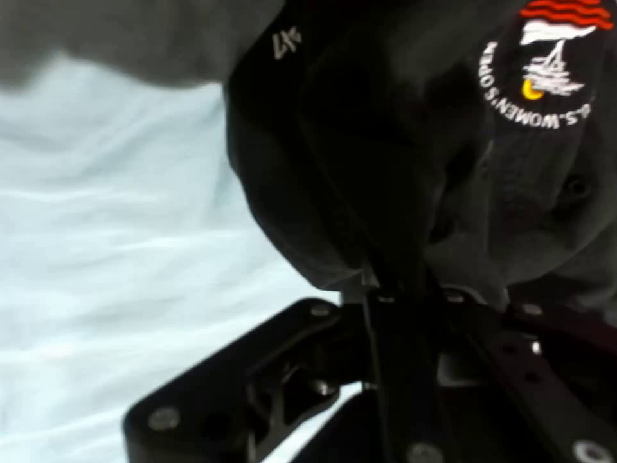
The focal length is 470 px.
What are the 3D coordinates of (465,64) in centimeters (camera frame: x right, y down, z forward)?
(5.7, -6.1, 17.2)

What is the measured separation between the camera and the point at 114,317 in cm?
29.3

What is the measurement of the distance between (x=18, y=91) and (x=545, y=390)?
0.720 feet

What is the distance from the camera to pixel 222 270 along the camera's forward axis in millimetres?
299

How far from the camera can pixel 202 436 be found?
0.09 meters

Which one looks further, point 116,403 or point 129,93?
point 116,403

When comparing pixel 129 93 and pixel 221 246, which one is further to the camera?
pixel 221 246

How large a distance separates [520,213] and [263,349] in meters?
0.20

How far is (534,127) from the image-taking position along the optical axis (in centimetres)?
23.5

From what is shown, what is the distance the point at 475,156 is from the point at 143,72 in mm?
147

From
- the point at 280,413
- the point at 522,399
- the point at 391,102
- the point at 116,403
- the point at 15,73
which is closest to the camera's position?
the point at 522,399

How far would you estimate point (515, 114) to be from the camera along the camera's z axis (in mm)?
230

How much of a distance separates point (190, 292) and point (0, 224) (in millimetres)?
111

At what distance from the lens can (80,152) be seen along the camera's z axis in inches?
8.83

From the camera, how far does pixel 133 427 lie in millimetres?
82

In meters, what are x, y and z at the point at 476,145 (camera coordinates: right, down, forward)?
(0.063, -0.032, 0.178)

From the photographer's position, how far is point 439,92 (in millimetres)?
173

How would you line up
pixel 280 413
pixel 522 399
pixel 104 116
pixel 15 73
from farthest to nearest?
pixel 104 116
pixel 15 73
pixel 280 413
pixel 522 399

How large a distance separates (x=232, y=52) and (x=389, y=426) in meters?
0.19

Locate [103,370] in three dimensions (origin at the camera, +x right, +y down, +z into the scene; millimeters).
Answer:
(-138, 93, 316)

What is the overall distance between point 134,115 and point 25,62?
0.153 feet

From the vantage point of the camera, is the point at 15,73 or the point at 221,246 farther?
the point at 221,246

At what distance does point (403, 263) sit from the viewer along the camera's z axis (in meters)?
0.14
